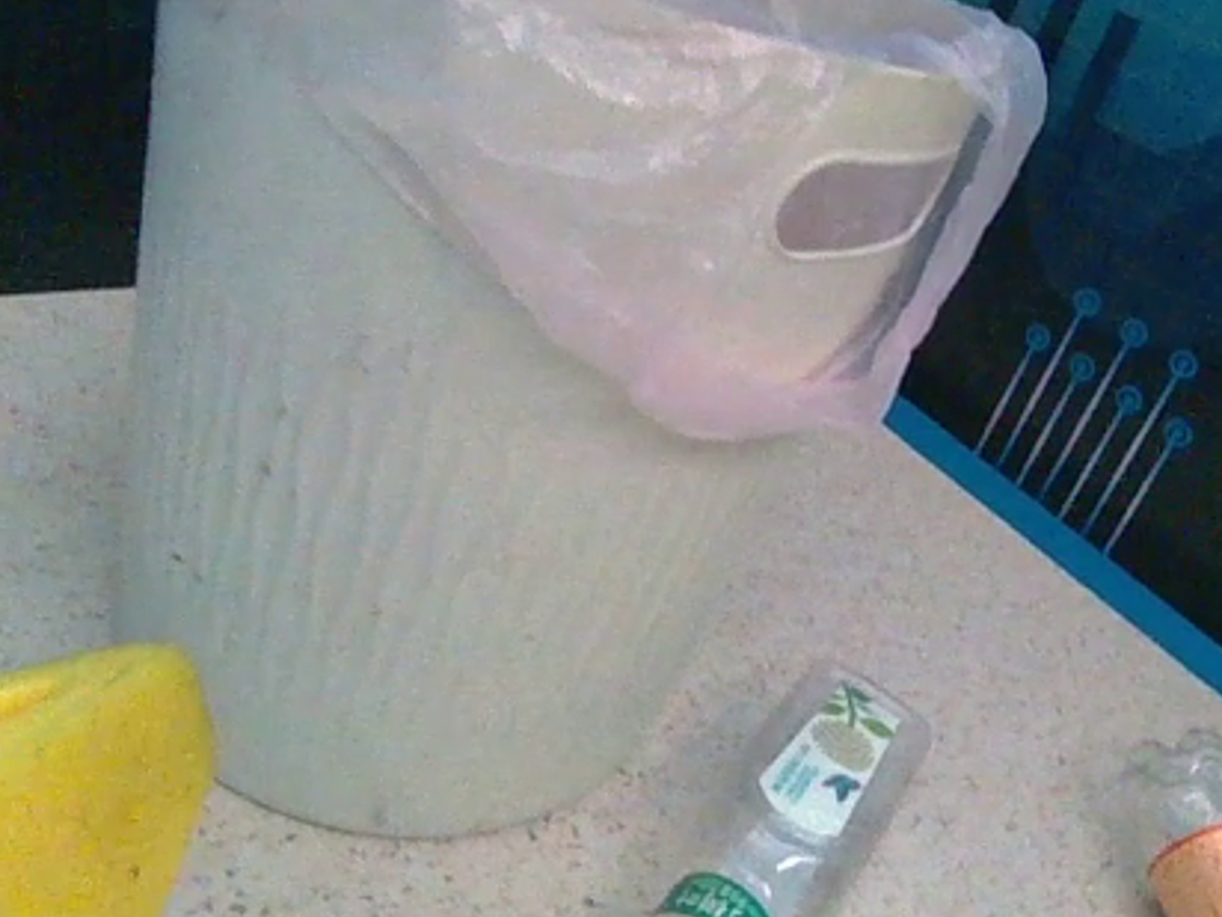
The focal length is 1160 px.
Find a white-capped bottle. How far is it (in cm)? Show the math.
Position in the image: (831, 758)
Endpoints: (716, 831), (833, 907)
Apparent size = √((833 - 716)² + (907 - 831)²) = 140 px
Physical size ≈ 4.6 cm
Depth = focal length × physical size / apparent size = 1160 × 4.6 / 140 = 38.1 cm
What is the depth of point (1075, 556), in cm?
73.8
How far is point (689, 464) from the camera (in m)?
0.329
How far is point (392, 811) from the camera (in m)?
0.376
